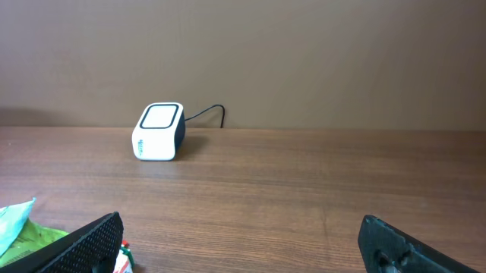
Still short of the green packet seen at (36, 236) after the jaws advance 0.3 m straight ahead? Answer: nope
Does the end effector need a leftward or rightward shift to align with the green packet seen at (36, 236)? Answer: left
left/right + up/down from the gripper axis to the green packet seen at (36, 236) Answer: left 0.258 m, down 0.171 m
